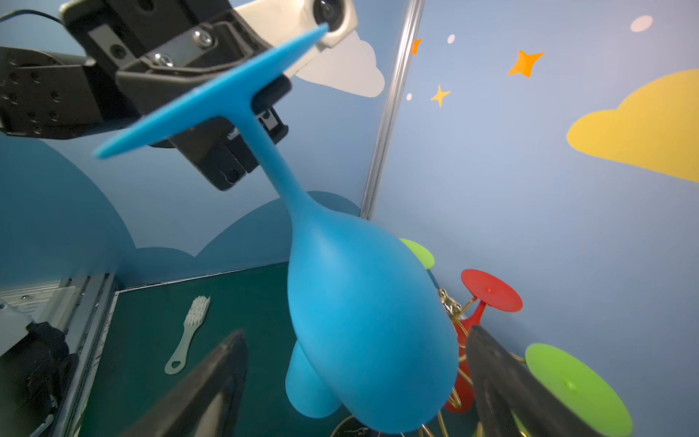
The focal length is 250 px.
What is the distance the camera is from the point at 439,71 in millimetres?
675

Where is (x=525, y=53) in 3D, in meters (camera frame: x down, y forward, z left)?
(-0.278, 0.502, -0.354)

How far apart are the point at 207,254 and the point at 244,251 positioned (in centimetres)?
9.7

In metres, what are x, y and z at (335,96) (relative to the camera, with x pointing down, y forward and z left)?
(-0.283, 0.719, 0.047)

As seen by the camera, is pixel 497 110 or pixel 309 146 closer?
pixel 497 110

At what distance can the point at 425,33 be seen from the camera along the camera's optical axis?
0.71 m

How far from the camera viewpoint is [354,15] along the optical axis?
0.17m

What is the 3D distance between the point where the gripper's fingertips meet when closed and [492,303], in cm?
28.3

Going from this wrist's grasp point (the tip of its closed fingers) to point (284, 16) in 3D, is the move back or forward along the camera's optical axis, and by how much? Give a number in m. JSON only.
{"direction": "forward", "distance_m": 0.063}

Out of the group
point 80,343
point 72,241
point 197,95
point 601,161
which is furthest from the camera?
point 72,241

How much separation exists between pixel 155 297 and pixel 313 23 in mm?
674

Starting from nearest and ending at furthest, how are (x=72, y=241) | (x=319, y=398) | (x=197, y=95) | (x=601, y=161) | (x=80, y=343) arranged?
(x=197, y=95) → (x=319, y=398) → (x=601, y=161) → (x=80, y=343) → (x=72, y=241)

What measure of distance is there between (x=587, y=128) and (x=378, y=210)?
591 millimetres

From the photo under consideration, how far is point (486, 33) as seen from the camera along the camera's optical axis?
56.6 centimetres

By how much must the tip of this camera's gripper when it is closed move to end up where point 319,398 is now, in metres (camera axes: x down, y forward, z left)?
(0.167, 0.193, 0.036)

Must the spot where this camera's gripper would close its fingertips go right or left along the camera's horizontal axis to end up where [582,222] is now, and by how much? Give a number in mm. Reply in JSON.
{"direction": "right", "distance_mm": 410}

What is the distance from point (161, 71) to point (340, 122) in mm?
671

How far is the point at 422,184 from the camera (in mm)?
732

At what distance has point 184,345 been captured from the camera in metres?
0.48

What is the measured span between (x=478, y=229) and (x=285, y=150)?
0.55 meters

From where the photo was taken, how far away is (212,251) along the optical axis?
705 mm

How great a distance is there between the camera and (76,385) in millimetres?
397

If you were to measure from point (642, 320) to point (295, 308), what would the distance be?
56.6 centimetres

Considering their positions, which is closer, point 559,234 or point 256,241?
point 559,234

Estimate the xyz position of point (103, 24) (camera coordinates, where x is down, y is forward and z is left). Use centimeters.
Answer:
(-8.3, 12.5, 12.6)

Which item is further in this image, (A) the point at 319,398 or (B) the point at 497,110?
(B) the point at 497,110

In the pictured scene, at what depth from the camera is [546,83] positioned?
1.556ft
